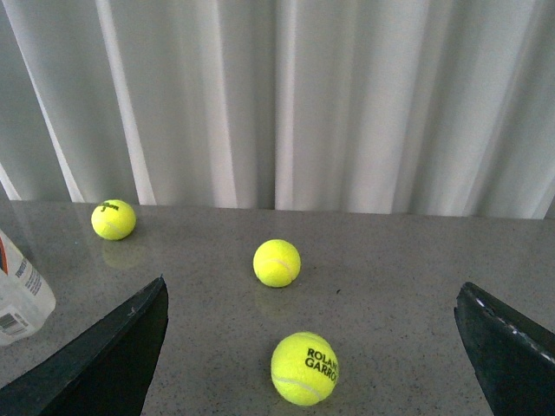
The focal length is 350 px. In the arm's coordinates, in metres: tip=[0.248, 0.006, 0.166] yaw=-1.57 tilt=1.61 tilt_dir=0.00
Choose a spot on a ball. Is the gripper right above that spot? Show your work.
Ball: at (305, 367)
Going straight down, the gripper lands: below the image
Gap right in the image ≈ 0.011 m
Gap up in the image ≈ 0.137 m
Image right, in the arm's axes = (cos(yaw), sin(yaw)) = (cos(-1.57), sin(-1.57)) = (0.001, -1.000)
Image up, in the arm's axes = (-sin(yaw), cos(yaw)) = (1.000, 0.001)
Move = gap right · image right + gap up · image up = 0.011 · (0.001, -1.000) + 0.137 · (1.000, 0.001) = (0.137, -0.011) m
Goal = tip + move = (0.248, 0.006) + (0.137, -0.011) = (0.385, -0.005) m
Length of the move = √(0.137² + (-0.011)²) = 0.137 m
Lined up (within 0.02 m)? 0.137 ≥ 0.02, so no
